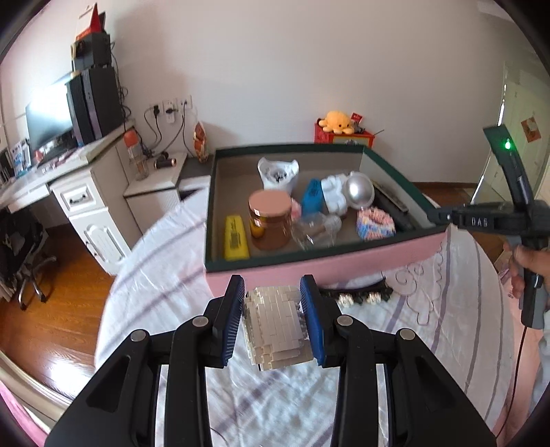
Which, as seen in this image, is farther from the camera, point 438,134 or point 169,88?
point 438,134

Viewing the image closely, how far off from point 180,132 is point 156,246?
109.9cm

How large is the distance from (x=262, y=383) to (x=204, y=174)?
102.4 centimetres

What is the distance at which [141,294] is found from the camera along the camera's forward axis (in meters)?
0.19

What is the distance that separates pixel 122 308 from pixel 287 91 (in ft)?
4.17

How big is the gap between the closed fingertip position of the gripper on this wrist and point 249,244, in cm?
12.0

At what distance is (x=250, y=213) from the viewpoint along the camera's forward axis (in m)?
0.22

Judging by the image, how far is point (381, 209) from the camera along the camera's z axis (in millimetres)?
267

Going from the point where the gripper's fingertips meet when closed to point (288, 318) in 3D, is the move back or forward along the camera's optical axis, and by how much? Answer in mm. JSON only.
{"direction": "back", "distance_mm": 30}

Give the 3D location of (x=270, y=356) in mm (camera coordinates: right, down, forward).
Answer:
(0, 64, 91)

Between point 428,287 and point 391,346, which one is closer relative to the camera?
point 391,346

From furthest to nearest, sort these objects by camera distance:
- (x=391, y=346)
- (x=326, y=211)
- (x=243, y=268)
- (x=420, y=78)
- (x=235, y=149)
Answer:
(x=420, y=78) > (x=235, y=149) > (x=326, y=211) > (x=243, y=268) > (x=391, y=346)

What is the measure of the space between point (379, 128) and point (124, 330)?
1.70m

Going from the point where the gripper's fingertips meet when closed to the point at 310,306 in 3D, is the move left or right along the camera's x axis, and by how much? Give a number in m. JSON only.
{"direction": "right", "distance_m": 0.018}

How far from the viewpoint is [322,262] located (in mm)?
179

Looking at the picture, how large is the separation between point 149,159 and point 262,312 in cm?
133.3

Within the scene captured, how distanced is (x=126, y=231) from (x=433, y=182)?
2709mm

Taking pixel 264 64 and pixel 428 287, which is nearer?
pixel 428 287

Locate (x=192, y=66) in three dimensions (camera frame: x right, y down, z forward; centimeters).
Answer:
(-42.1, -86.7, 85.2)

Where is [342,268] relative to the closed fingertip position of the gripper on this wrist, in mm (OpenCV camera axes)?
(69, 5, 61)

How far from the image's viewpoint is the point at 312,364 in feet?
0.48

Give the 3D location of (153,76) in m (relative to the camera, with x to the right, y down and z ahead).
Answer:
(-0.648, -0.833, 0.825)

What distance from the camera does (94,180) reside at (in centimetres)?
62.9

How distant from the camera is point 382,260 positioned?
19.9 cm

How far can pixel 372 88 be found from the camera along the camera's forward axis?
107.9 cm

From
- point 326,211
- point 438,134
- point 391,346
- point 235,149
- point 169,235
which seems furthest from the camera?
point 438,134

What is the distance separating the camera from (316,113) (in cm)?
117.5
